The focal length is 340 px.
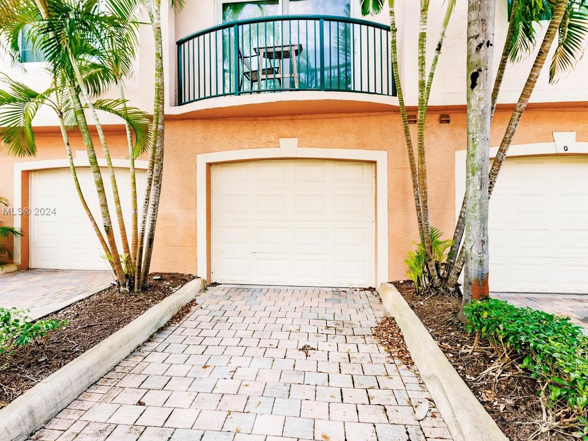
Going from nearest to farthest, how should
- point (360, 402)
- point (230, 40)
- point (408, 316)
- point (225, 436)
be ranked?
1. point (225, 436)
2. point (360, 402)
3. point (408, 316)
4. point (230, 40)

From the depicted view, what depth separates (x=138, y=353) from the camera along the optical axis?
331 cm

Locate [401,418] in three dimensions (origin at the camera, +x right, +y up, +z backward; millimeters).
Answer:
(728, -1344, -2384)

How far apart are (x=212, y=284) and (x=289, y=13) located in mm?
5011

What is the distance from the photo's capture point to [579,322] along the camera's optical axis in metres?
4.20

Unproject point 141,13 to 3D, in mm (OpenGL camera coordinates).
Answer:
(-2564, 3468, -5555)

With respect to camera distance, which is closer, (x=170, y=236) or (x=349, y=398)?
(x=349, y=398)

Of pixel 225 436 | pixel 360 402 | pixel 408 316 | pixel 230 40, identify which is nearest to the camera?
pixel 225 436

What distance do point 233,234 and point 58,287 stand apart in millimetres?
2807

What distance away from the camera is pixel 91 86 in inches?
189

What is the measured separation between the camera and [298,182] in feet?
18.9

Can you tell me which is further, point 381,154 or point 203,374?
point 381,154

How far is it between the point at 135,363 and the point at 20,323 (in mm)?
1375

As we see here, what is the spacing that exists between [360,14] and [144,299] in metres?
5.56

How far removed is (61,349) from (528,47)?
629 centimetres

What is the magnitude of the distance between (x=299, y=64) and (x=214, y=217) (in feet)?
9.70

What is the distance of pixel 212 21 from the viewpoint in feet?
19.8

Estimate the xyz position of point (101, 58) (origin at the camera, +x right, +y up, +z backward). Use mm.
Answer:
(-2590, 2172, -4454)

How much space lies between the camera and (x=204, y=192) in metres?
5.70

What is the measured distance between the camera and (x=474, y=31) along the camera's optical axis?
128 inches

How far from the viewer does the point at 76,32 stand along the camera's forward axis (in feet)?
12.2

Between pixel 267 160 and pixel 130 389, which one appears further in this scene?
pixel 267 160

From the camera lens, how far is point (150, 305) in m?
4.12
